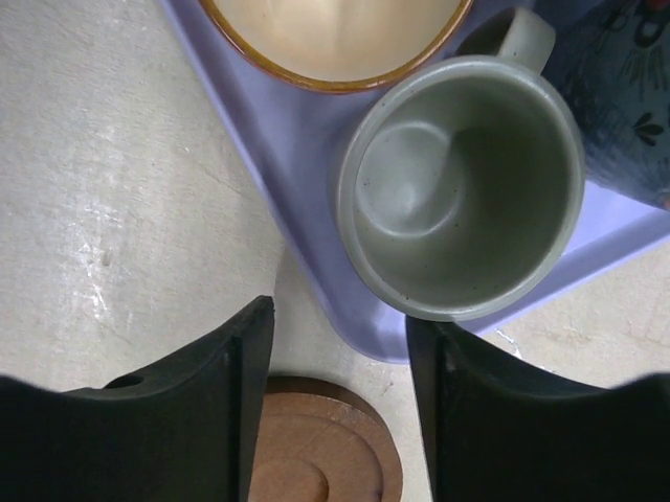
In the actual world, the grey-green cup at column 461, row 200 is how far from the grooved wooden coaster at column 326, row 451? 4.7 inches
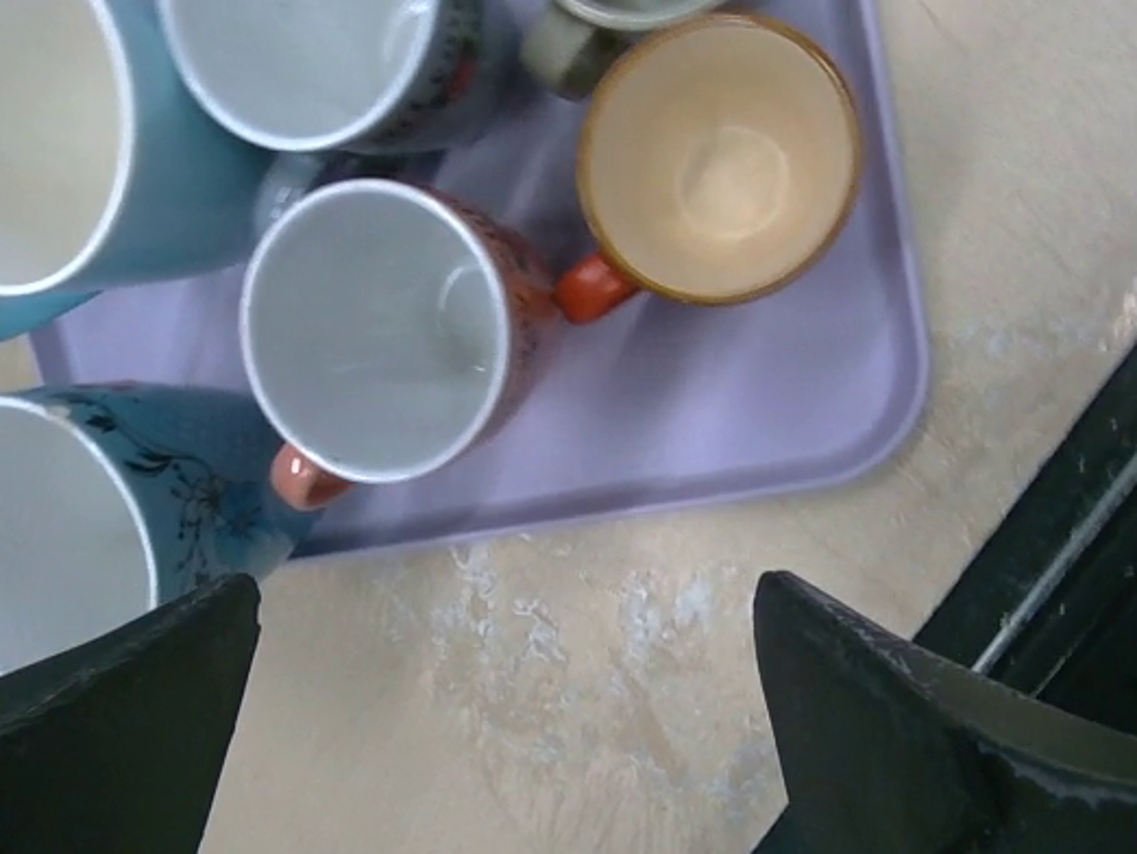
In the actual world, the pink cup at column 377, row 327 is how far from the copper-orange cup at column 719, row 153? 4.3 inches
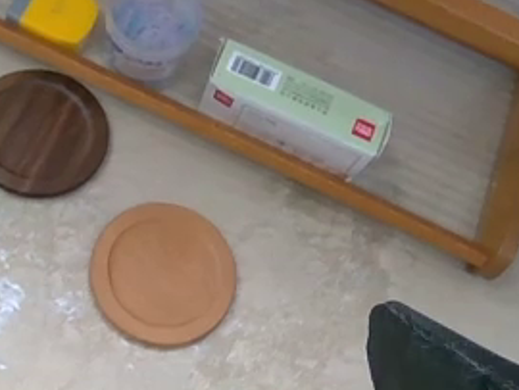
In the actual world, the grey tub at column 152, row 22 is how far from the yellow block at column 60, row 10? 2.4 inches
